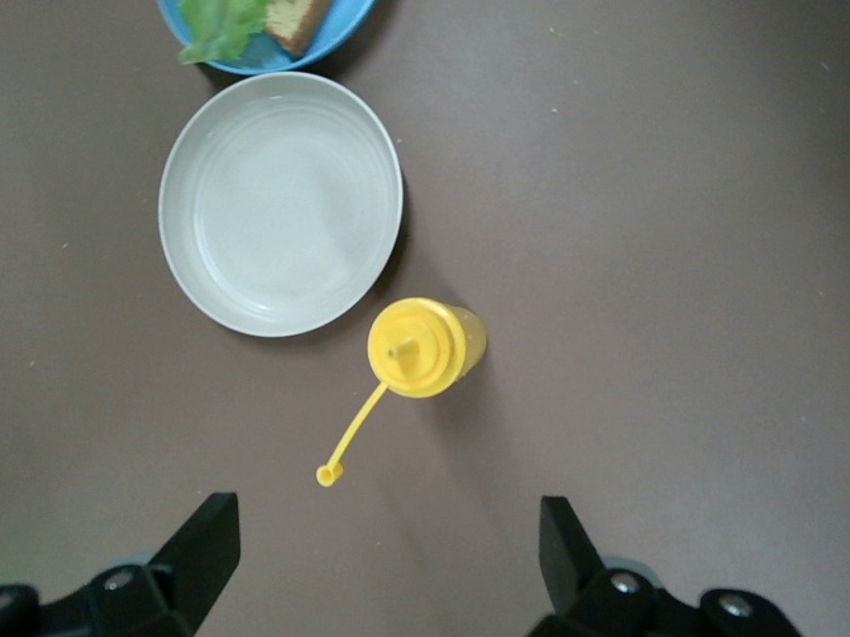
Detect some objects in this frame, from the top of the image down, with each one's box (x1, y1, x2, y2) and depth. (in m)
- blue plate: [158, 0, 375, 76], 0.403 m
- white plate: [159, 73, 402, 337], 0.399 m
- yellow squeeze bottle: [316, 297, 487, 487], 0.226 m

